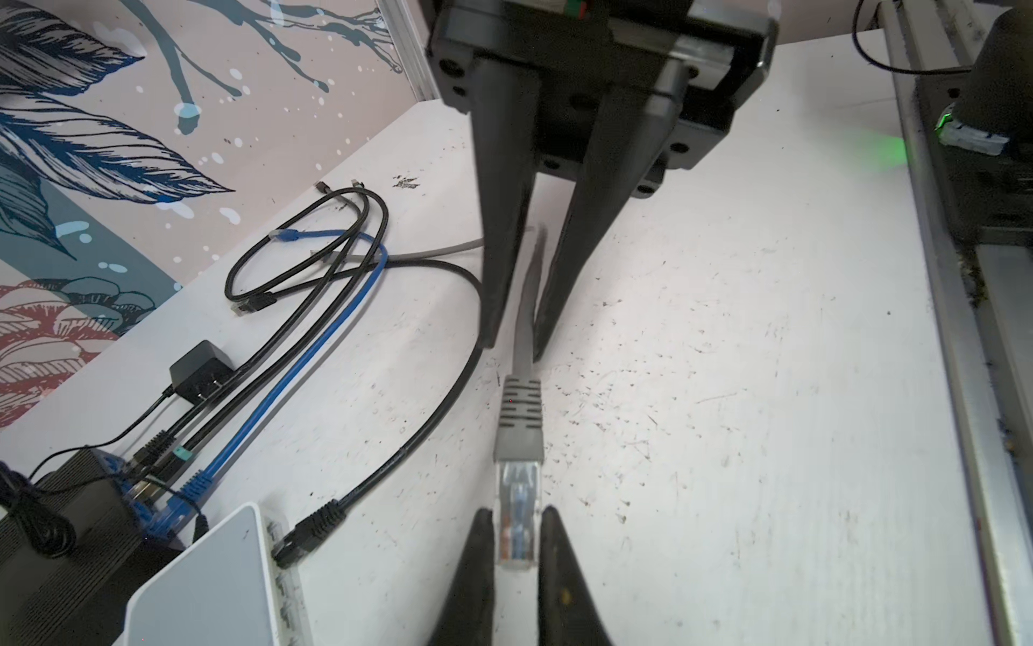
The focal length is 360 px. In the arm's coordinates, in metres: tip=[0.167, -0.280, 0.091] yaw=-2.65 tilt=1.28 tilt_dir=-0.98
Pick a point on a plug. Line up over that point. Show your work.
Plug: pixel (517, 514)
Going straight down, the gripper lands at: (511, 525)
Error right in the image ≈ 0.005 m
Error up in the image ≈ -0.001 m
Image right, in the arm's axes = (cos(yaw), sin(yaw)) = (cos(-2.65), sin(-2.65)) = (-0.882, -0.472)
Image up, in the arm's axes = (-sin(yaw), cos(yaw)) = (0.472, -0.882)
Move = error right · image right + error up · image up = 0.005 · (-0.882, -0.472) + (-0.001) · (0.472, -0.882) = (-0.005, -0.001) m
New position = tip + move = (0.167, -0.280) + (-0.005, -0.001) = (0.162, -0.281) m
Distance to move = √((-0.005)² + (-0.001)²) = 0.005 m
Lined up to begin with (within 0.02 m)? 0.005 < 0.02, so yes
